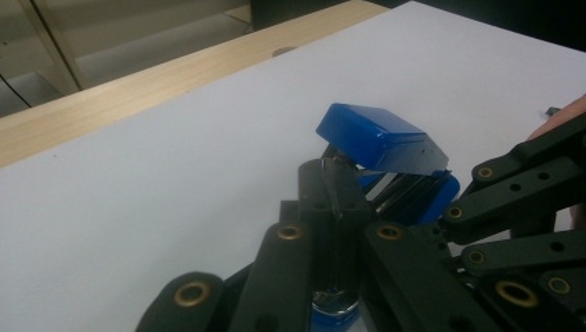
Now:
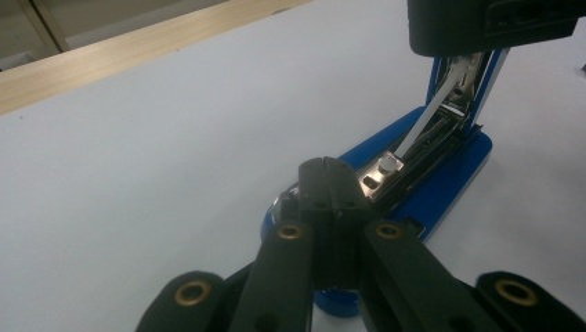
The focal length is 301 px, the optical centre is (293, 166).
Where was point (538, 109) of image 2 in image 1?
[506, 151]
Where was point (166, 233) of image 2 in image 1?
[180, 263]
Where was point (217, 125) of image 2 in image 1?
[224, 164]
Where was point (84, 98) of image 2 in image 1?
[108, 138]
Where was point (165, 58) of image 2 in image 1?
[177, 100]
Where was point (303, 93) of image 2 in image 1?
[299, 134]
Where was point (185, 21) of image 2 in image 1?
[194, 59]
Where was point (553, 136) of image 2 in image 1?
hidden
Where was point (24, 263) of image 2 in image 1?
[62, 288]
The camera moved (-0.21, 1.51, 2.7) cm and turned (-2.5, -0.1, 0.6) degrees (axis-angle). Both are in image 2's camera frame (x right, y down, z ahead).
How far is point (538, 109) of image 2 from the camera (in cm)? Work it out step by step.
Same point in image 1: (506, 151)
Lens distortion: small
Without the rotation = (506, 151) rotated by (2.5, 0.1, -0.6) degrees = (507, 136)
Shift in x = 507 - 538 = -31 px
Pixels from centre = 507 - 293 = 214 px
Depth = (focal length · move right - pixels from centre · move ahead) / shift = (301 · (-0.21) - 214 · 2.7) / (-31) = (-63.21 - 577.8) / (-31) = -641.01 / (-31) = 20.7 cm
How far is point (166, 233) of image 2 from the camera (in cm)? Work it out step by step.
Same point in image 1: (180, 263)
Lens distortion: small
Without the rotation = (180, 263) rotated by (2.5, 0.1, -0.6) degrees = (183, 250)
Shift in x = 183 - 166 = 17 px
Pixels from centre = 183 - 293 = -110 px
Depth = (focal length · move right - pixels from centre · move ahead) / shift = (301 · (-0.21) - (-110) · 2.7) / 17 = (-63.21 - (-297)) / 17 = 233.79 / 17 = 13.8 cm
